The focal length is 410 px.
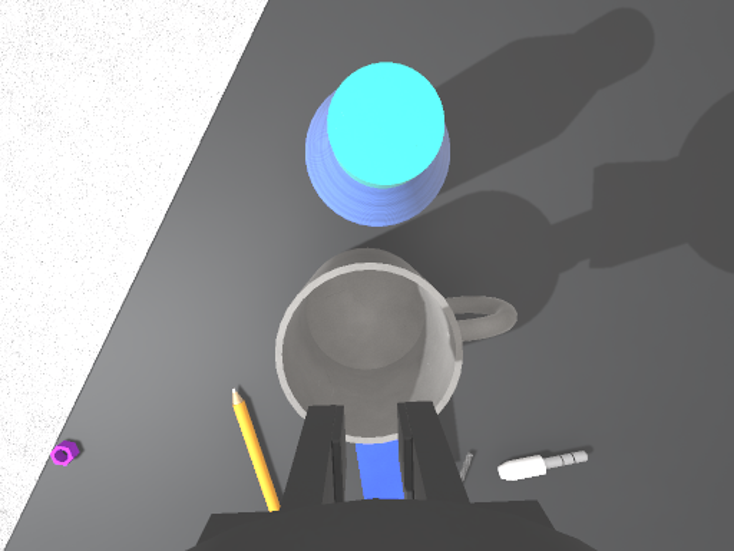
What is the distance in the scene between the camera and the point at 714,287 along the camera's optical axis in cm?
26.9

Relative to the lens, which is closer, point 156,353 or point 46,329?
point 156,353

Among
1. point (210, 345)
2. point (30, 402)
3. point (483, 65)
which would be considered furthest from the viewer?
point (30, 402)

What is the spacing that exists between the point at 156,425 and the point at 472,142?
0.897ft

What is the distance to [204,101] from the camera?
100.2cm

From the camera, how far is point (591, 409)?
0.279m

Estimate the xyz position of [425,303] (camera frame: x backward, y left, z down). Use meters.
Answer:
(-0.262, -0.037, 0.018)

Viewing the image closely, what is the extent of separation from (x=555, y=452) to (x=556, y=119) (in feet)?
0.717

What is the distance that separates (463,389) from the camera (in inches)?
10.84

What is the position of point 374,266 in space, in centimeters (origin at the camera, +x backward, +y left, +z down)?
(-17.4, -0.3, -0.4)

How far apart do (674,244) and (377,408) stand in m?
0.217

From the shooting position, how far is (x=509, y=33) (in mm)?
246

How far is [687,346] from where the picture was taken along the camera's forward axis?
0.274 metres

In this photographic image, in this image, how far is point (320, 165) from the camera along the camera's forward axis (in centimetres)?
13.9

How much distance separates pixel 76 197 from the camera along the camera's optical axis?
3.369 ft

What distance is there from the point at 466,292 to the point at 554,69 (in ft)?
0.472

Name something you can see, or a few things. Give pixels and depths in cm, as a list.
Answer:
- nut [60, 457]: 27.3 cm
- bolt [465, 465]: 27.7 cm
- plug [536, 465]: 27.2 cm
- bottle [379, 145]: 10.6 cm
- pen [255, 452]: 27.1 cm
- mug [377, 340]: 26.5 cm

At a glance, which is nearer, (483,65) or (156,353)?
(483,65)
